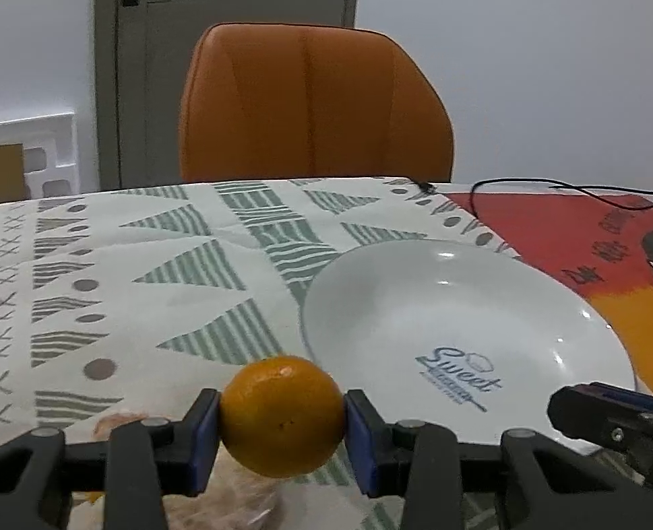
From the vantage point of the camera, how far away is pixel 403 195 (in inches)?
21.11

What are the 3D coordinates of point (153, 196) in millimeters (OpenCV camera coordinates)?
(-167, -68, 467)

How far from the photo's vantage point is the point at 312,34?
0.792 m

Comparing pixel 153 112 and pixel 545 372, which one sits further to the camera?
pixel 153 112

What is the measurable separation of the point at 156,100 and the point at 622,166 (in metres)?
1.375

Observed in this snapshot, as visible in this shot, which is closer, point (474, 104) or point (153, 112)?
point (474, 104)

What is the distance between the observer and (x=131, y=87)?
4.850 ft

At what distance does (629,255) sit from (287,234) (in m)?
0.401

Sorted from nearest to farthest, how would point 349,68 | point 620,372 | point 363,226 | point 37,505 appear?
point 37,505 → point 620,372 → point 363,226 → point 349,68

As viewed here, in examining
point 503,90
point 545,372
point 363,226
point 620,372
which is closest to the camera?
point 620,372

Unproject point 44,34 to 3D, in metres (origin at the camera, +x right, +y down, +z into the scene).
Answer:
(-0.868, -0.738, 1.272)

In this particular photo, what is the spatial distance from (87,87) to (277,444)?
5.306 ft

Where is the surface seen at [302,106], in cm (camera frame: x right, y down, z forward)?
(-3.6, -25.7, 78.1)

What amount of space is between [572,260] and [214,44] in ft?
1.838

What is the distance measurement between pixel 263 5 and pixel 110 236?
1.414 m

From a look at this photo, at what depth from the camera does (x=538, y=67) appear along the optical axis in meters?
0.973

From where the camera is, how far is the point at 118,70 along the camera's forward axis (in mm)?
1430

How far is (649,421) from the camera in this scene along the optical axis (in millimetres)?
143

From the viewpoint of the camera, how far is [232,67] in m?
0.685

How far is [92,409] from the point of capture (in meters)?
0.234

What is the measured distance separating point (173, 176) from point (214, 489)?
162.2cm

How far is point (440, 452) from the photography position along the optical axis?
90 millimetres

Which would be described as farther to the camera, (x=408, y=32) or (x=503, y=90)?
(x=408, y=32)
